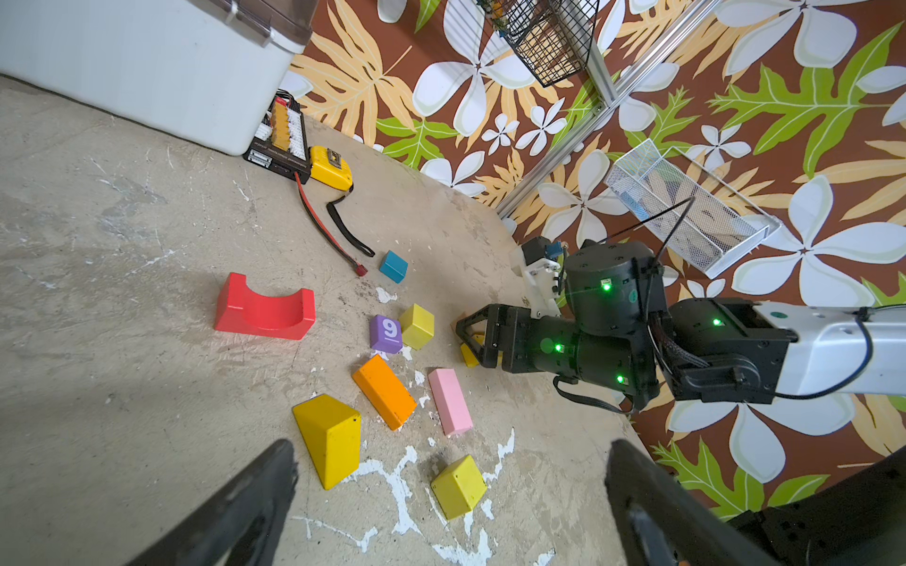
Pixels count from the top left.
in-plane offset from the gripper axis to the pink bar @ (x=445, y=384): 0.3 cm to the left, then 15.2 cm down
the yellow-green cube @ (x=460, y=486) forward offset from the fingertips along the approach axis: 9.6 cm
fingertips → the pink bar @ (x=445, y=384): 24.3 cm
